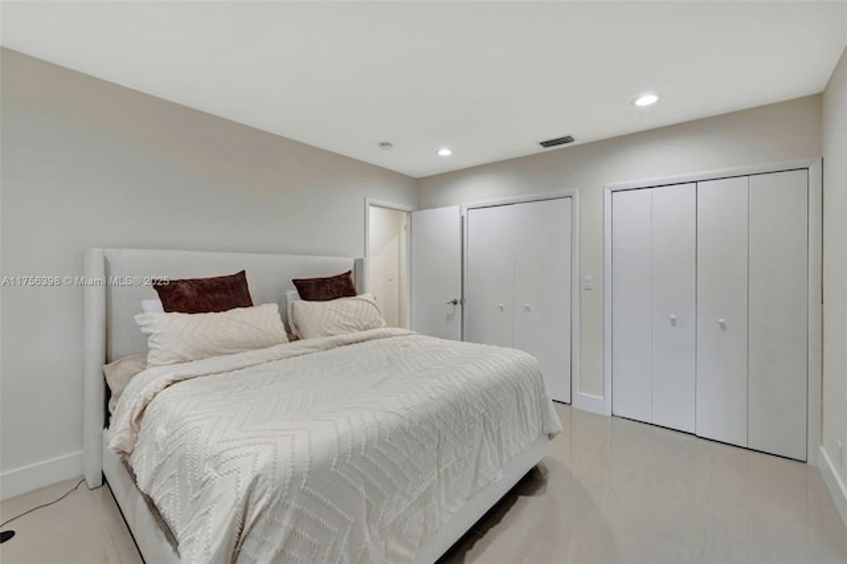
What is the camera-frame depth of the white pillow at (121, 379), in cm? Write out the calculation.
Edges: (146, 355), (108, 405)
Physical span across the line of sight ≈ 34.2 cm
Apparent span = √((146 - 108)² + (405 - 355)²) = 63 px
Focal length ≈ 380 px
Depth = focal length × physical span / apparent span = 380 × 34.2 / 63 = 206.3 cm
